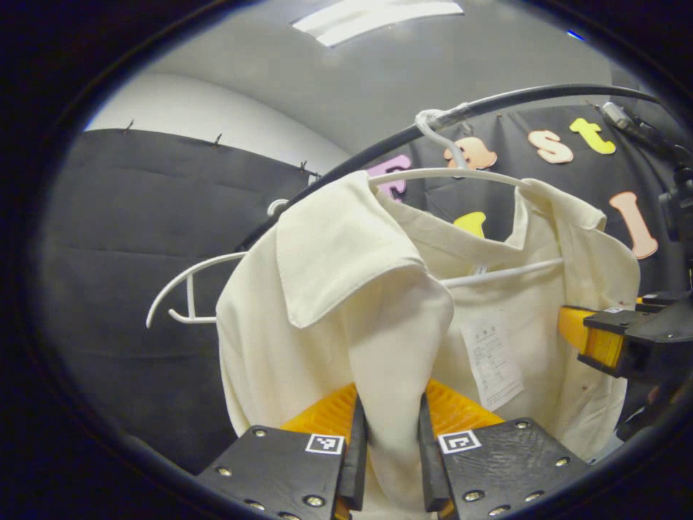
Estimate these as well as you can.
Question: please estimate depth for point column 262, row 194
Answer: Around 109.3 cm.

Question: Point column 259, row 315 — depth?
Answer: Around 12.3 cm.

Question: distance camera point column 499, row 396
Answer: Close to 12.4 cm.

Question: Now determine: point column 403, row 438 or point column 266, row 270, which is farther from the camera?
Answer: It's point column 266, row 270.

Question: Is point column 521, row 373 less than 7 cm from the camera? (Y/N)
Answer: N

